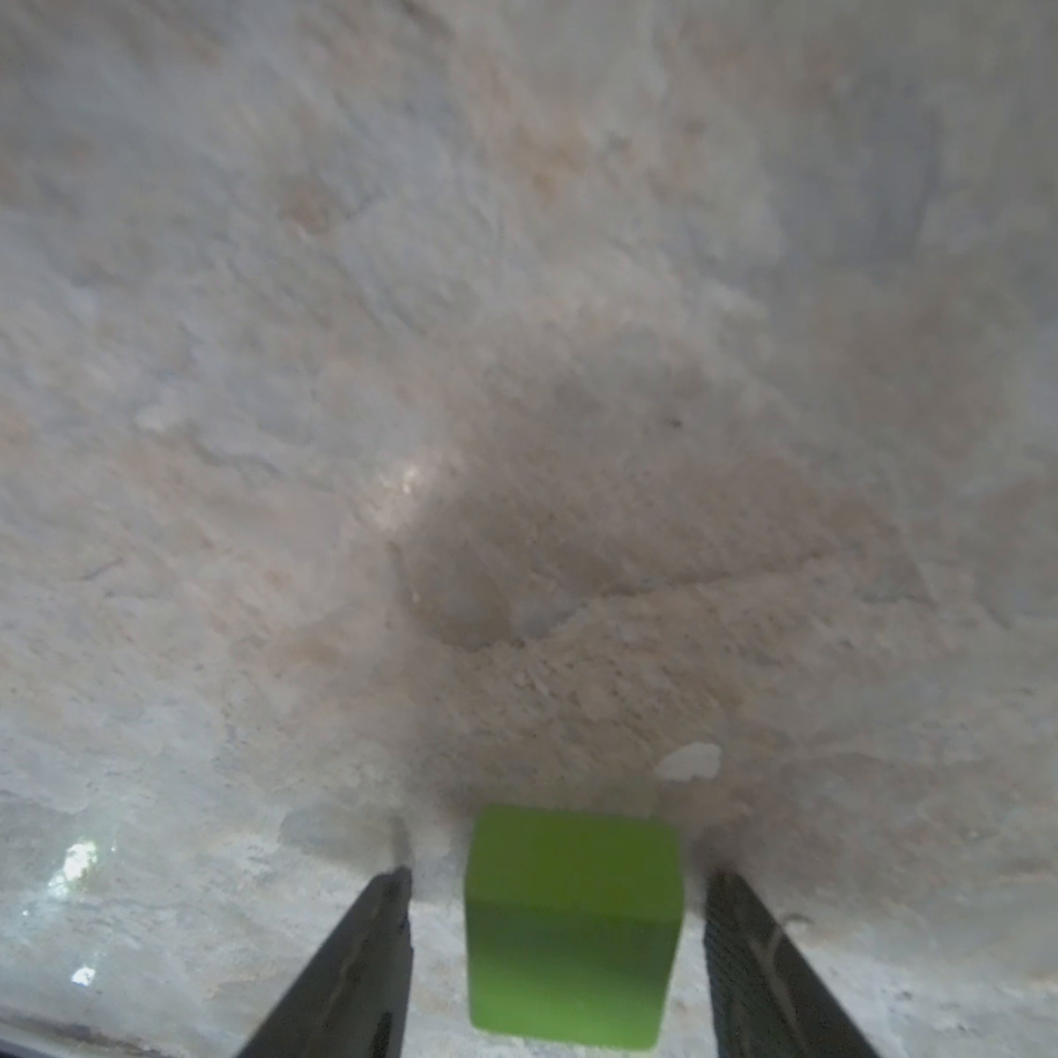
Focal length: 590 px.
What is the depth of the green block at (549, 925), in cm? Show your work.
Real size ≈ 2.8 cm
Edges: (466, 916), (677, 939)
Size in pixels = √((677 - 466)² + (939 - 916)²) = 212 px
Distance = focal length · real size / size in pixels = 590 · 2.8 / 212 = 7.8 cm
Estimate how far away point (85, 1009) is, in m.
0.128
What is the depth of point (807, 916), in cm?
9.7
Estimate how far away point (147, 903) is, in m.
0.111
